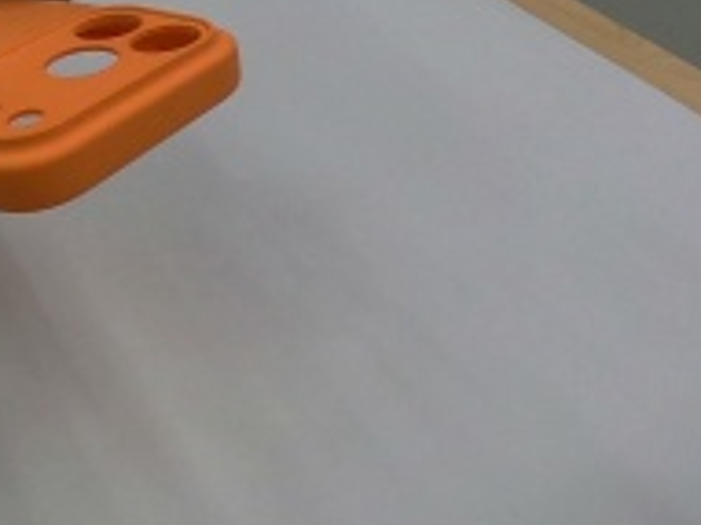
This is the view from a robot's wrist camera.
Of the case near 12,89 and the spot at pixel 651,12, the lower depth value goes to the case near 12,89.
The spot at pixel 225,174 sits thirty-four centimetres from the camera.
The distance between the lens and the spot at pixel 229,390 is twenty-six centimetres.
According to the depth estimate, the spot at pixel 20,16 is twenty centimetres from the camera.
